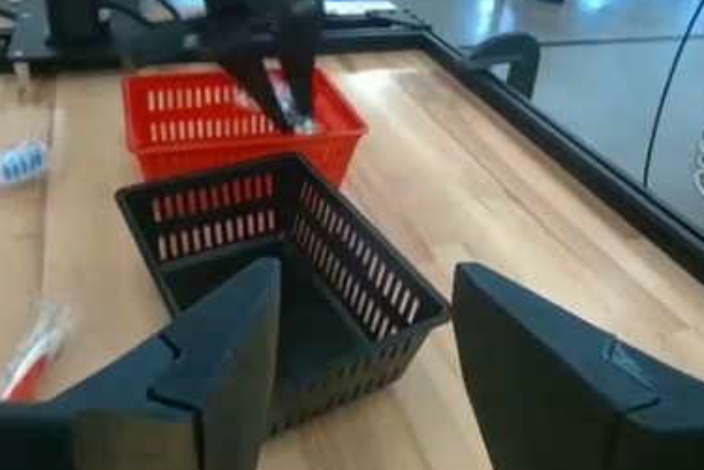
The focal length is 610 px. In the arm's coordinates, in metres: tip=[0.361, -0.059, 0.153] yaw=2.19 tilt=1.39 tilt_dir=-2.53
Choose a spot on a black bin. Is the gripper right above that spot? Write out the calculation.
Black bin: at (241, 213)
Going straight down, the gripper lands: below the picture
Gap right in the picture ≈ -0.051 m
Gap up in the picture ≈ 0.221 m
Picture right, in the arm's axes = (cos(yaw), sin(yaw)) = (cos(2.19), sin(2.19)) = (-0.580, 0.814)
Picture up, in the arm's axes = (-sin(yaw), cos(yaw)) = (-0.814, -0.580)
Move = gap right × picture right + gap up × picture up = -0.051 × (-0.580, 0.814) + 0.221 × (-0.814, -0.580) = (-0.150, -0.170) m
Goal = tip + move = (0.361, -0.059) + (-0.150, -0.170) = (0.211, -0.229) m
Length of the move = √((-0.150)² + (-0.170)²) = 0.227 m
Lined up (within 0.02 m)? 0.227 ≥ 0.02, so no
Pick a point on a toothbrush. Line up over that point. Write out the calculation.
Toothbrush: at (15, 164)
Going straight down, the gripper lands: below the picture
Gap right in the picture ≈ -0.208 m
Gap up in the picture ≈ 0.267 m
Picture right, in the arm's axes = (cos(yaw), sin(yaw)) = (cos(2.19), sin(2.19)) = (-0.580, 0.814)
Picture up, in the arm's axes = (-sin(yaw), cos(yaw)) = (-0.814, -0.580)
Move = gap right × picture right + gap up × picture up = -0.208 × (-0.580, 0.814) + 0.267 × (-0.814, -0.580) = (-0.097, -0.324) m
Goal = tip + move = (0.361, -0.059) + (-0.097, -0.324) = (0.264, -0.383) m
Length of the move = √((-0.097)² + (-0.324)²) = 0.338 m
Already lined up (within 0.02 m)? 0.338 ≥ 0.02, so no
